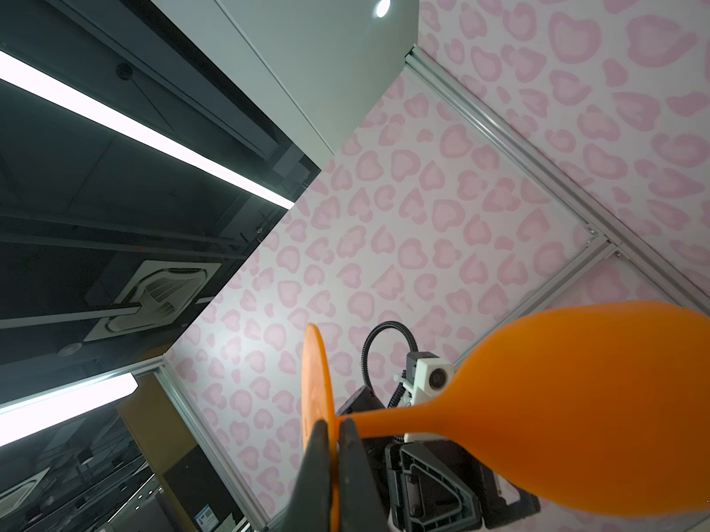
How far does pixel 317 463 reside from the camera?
0.073 metres

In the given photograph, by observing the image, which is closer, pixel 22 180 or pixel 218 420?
pixel 218 420

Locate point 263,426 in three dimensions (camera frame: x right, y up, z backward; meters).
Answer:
(-0.254, -0.413, -0.796)

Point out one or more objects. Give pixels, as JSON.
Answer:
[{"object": "bowl", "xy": [599, 415]}]

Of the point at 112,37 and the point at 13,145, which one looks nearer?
the point at 112,37

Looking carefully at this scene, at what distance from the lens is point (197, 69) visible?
6.374 feet

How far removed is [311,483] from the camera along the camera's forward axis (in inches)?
2.64

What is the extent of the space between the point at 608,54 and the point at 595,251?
34.5 centimetres

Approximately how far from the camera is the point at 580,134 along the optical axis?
1.734 feet

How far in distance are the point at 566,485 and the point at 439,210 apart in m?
0.647

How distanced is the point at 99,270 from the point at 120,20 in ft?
6.028

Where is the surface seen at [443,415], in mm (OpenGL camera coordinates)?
(33, -53, -116)

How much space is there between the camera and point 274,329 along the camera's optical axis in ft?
2.624

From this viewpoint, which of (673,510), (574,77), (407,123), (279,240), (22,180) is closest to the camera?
(673,510)

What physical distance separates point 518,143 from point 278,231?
1.926 ft

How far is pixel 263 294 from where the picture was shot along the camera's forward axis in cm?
80.9

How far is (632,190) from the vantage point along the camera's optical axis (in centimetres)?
53.0

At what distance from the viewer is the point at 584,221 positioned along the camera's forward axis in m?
0.633
